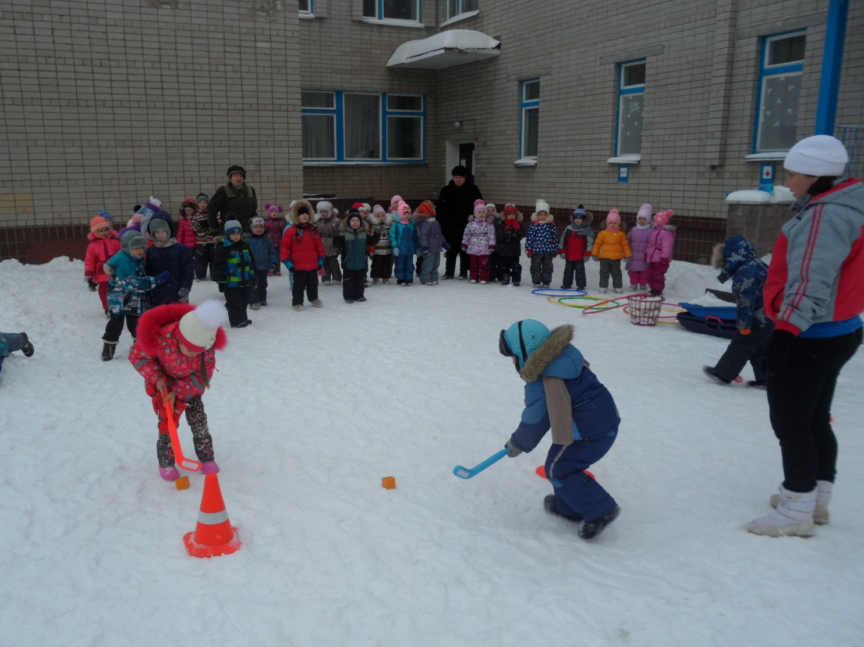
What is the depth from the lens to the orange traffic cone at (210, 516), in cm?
331.8
